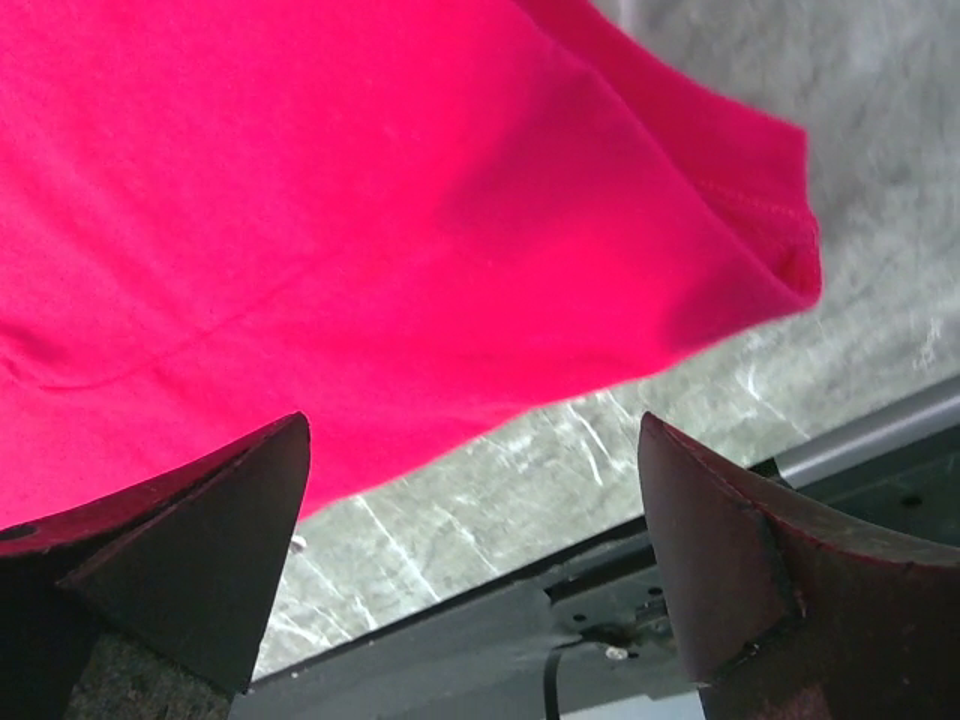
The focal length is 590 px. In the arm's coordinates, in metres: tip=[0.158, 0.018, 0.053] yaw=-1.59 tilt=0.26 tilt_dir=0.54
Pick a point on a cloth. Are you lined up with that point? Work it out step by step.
Cloth: at (411, 224)
Going straight down, the gripper lands at: (493, 340)
Error right in the image ≈ -0.022 m
Error up in the image ≈ 0.037 m
Image right, in the arm's axes = (cos(yaw), sin(yaw)) = (cos(-1.59), sin(-1.59)) = (-0.019, -1.000)
Image up, in the arm's axes = (-sin(yaw), cos(yaw)) = (1.000, -0.019)
Move = error right × image right + error up × image up = -0.022 × (-0.019, -1.000) + 0.037 × (1.000, -0.019) = (0.037, 0.021) m
Goal = tip + move = (0.158, 0.018) + (0.037, 0.021) = (0.195, 0.039) m
Length of the move = √(0.037² + 0.021²) = 0.043 m
Lined up (within 0.02 m)? 0.043 ≥ 0.02, so no
